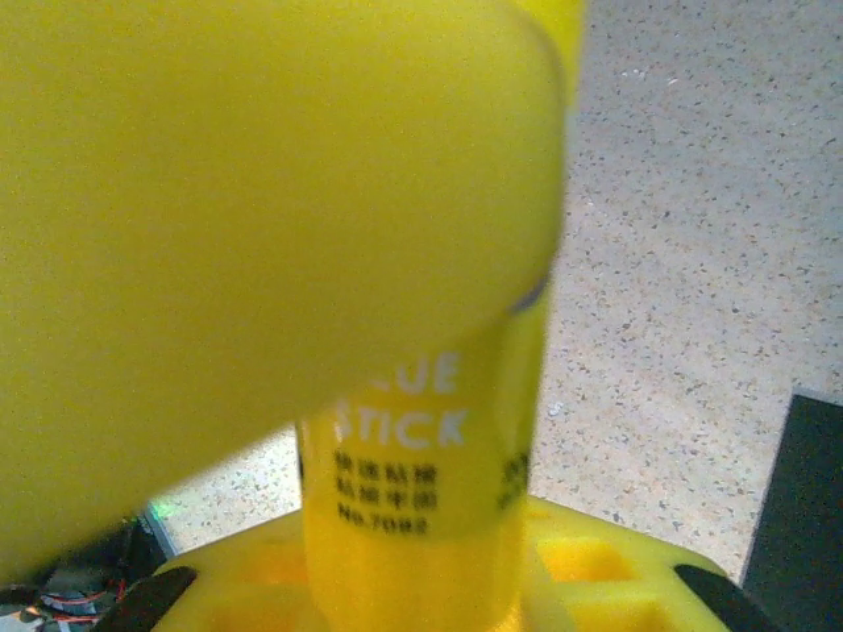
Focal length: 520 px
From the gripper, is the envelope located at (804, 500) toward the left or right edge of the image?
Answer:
Right
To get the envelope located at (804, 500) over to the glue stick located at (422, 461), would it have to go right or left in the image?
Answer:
Left
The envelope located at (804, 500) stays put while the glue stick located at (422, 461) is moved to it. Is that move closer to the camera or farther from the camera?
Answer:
Farther
